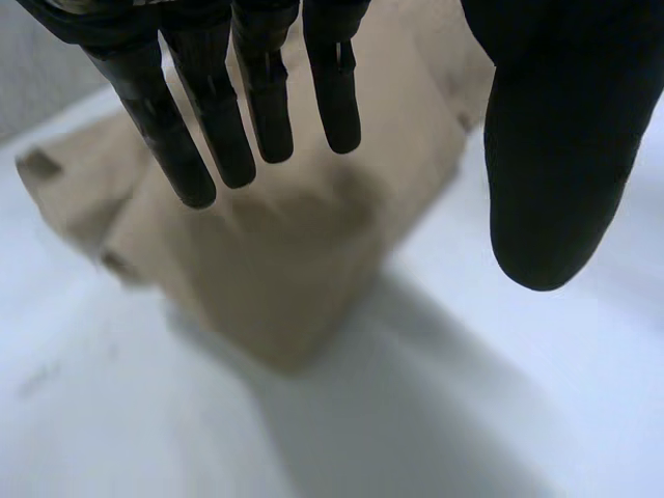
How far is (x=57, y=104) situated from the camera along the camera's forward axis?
639 mm

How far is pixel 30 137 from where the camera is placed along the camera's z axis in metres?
0.637

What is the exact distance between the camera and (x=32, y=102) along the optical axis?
2.041 feet

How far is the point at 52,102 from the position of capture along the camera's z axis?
63.4 centimetres

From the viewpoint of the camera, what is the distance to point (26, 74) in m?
0.602
